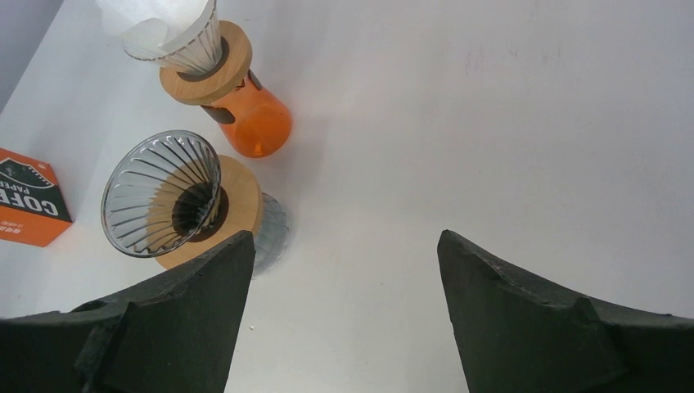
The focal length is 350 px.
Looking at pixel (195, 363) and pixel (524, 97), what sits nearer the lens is pixel (195, 363).
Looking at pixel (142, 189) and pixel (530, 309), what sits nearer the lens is pixel (530, 309).
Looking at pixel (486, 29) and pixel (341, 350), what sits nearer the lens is pixel (341, 350).
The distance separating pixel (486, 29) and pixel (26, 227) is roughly 65.6 cm.
